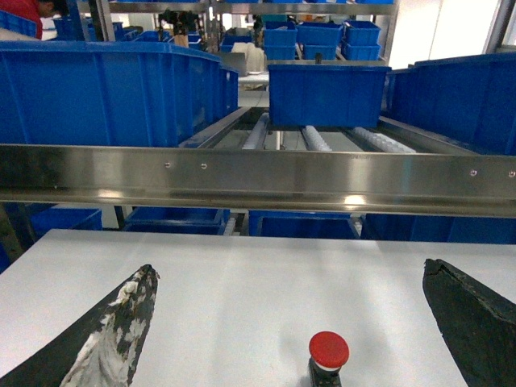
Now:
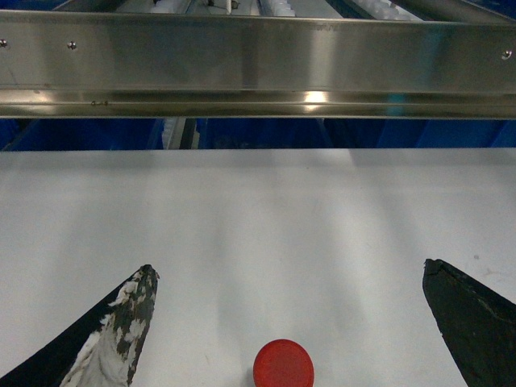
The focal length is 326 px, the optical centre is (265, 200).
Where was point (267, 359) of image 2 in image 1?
[317, 339]
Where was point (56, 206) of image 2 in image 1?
[167, 268]
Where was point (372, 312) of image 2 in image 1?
[397, 348]
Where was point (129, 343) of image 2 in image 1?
on the gripper
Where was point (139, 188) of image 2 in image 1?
[223, 259]
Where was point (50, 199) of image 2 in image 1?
[163, 264]
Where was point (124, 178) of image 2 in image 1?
[212, 253]
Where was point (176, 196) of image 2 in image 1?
[249, 265]
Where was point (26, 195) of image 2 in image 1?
[147, 260]
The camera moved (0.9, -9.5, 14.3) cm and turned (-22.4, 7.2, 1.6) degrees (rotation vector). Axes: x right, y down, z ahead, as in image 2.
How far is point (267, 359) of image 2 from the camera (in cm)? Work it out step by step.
Same point in image 1: (317, 339)
Lens distortion: small
Without the rotation = (317, 339) rotated by (22.4, -7.2, -1.6) degrees = (274, 202)
Shift in y = 202 - 359 = -157 px
Pixels from centre = 202 - 200 = 2 px
Depth = (focal length · move down - pixels from centre · move ahead) / shift = (326 · (-9.5) - 2 · 14.3) / (-157) = (-3097 - 28.6) / (-157) = -3125.6 / (-157) = 19.9 cm
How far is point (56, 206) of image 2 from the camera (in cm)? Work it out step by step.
Same point in image 1: (167, 268)
Lens distortion: small
Without the rotation = (167, 268) rotated by (22.4, -7.2, -1.6) degrees = (121, 142)
Shift in x = 121 - 56 = 65 px
Pixels from centre = 121 - 265 = -144 px
Depth = (focal length · move right - pixels from centre · move ahead) / shift = (326 · 0.9 - (-144) · 14.3) / 65 = (293.4 - (-2059.2)) / 65 = 2352.6 / 65 = 36.2 cm
